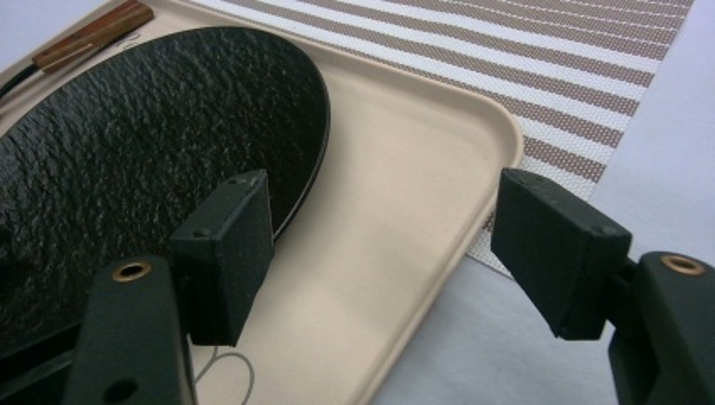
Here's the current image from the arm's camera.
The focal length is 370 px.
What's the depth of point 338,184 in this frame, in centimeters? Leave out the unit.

18.2

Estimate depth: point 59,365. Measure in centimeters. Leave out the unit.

6.0

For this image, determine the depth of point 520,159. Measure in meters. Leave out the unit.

0.159

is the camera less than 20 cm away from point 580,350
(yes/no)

yes

